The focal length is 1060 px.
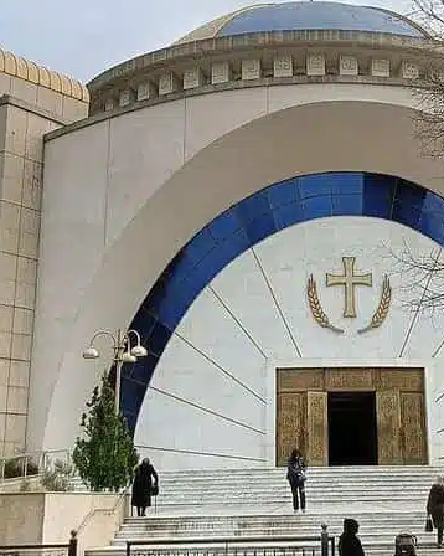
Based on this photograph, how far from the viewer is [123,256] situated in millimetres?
27971

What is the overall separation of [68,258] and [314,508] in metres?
9.37

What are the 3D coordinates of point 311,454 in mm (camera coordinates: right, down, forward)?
(2389, 4608, 28562)

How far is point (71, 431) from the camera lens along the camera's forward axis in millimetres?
27872

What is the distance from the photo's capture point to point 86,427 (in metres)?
22.7

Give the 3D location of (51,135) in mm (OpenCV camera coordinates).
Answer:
(-4535, -3803, 28677)

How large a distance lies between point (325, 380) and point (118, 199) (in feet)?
24.1

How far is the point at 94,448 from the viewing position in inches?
860

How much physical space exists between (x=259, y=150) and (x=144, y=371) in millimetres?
6648

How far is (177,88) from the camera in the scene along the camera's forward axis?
29.3 meters

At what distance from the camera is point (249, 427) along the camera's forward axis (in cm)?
2868

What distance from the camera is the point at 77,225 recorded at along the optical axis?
91.3 ft

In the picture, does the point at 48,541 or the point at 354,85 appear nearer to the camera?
the point at 48,541

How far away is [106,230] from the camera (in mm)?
27507

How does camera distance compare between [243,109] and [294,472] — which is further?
[243,109]

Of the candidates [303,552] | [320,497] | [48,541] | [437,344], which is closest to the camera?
[303,552]

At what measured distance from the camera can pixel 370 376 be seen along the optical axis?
28833 millimetres

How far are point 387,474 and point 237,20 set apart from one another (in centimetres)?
1552

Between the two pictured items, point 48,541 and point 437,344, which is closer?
point 48,541

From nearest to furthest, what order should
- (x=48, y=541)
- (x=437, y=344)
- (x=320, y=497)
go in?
(x=48, y=541) → (x=320, y=497) → (x=437, y=344)

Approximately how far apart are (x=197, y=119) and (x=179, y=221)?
2.99 meters

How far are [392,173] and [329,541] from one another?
608 inches

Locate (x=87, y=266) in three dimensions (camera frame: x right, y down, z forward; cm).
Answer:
(-337, -33, 2749)
